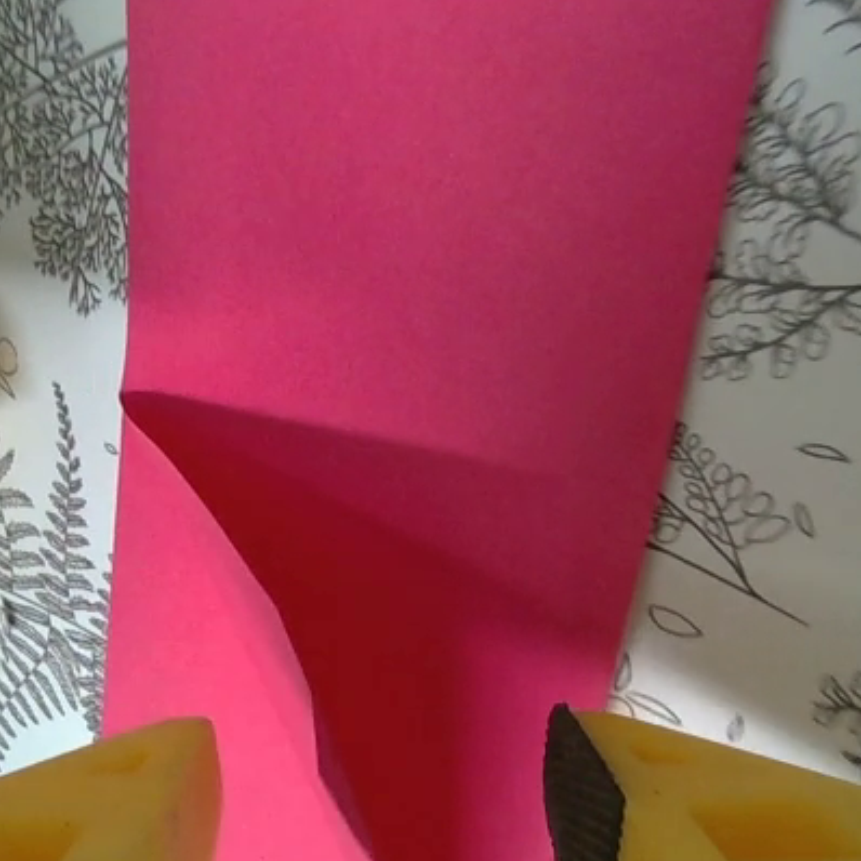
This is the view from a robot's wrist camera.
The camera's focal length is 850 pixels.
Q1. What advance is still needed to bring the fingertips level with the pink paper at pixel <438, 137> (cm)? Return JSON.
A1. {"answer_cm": 4.7}

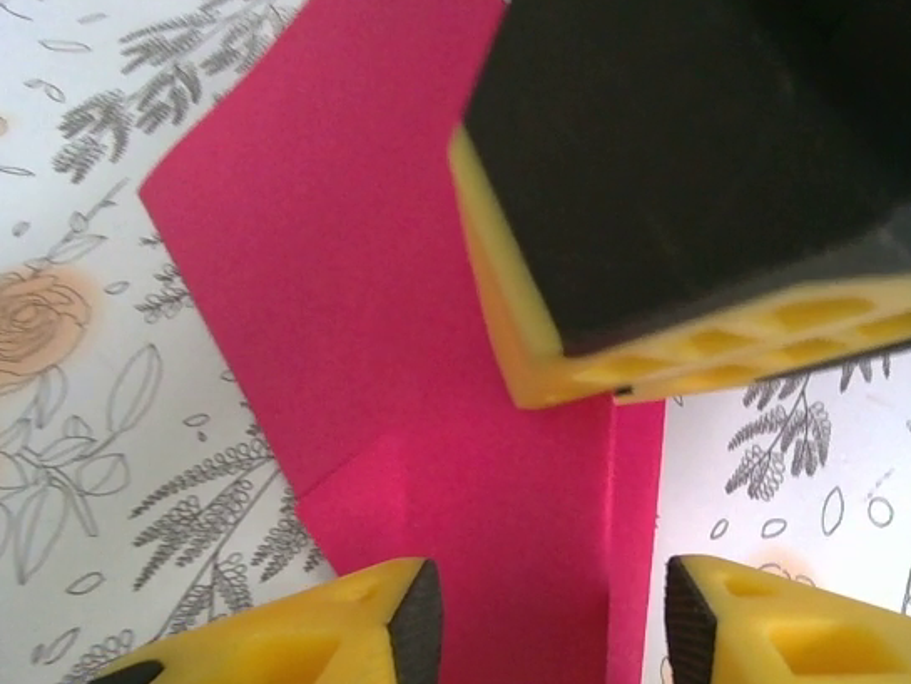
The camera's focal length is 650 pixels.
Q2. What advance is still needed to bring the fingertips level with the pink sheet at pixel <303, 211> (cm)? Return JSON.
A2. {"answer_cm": 7.2}

